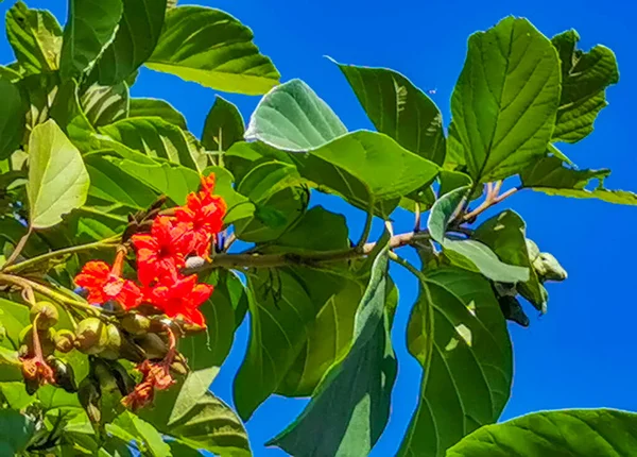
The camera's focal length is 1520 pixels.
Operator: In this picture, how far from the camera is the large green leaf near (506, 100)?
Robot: Roughly 1068 millimetres.
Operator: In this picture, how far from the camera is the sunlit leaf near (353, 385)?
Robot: Roughly 959 millimetres.
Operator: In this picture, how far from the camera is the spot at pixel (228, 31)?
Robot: Roughly 1260 millimetres.
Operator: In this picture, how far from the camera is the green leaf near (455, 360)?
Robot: Roughly 1109 millimetres.
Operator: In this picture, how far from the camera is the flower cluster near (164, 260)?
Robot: Roughly 901 millimetres.
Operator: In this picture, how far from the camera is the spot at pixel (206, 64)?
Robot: Roughly 1274 millimetres.
